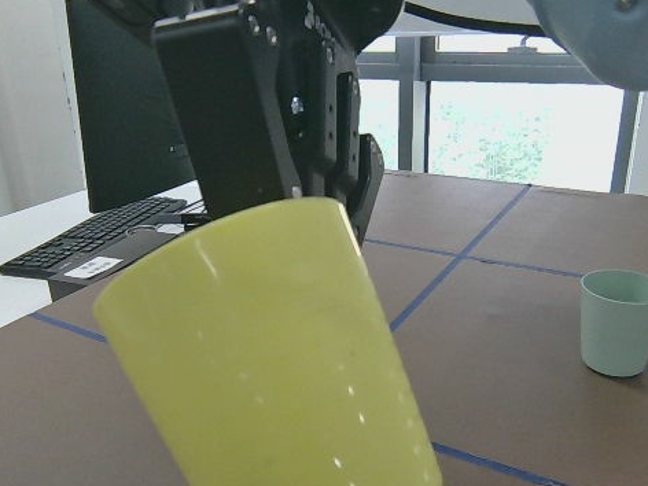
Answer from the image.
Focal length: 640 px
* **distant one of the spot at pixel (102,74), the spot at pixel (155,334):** the spot at pixel (102,74)
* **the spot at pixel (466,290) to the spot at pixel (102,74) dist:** 614 mm
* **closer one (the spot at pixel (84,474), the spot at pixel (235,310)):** the spot at pixel (235,310)
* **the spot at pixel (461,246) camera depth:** 925 mm
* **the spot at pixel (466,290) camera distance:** 790 mm
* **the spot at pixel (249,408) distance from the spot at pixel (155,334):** 27 mm
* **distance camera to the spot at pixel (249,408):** 141 mm
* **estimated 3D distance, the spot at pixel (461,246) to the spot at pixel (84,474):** 606 mm
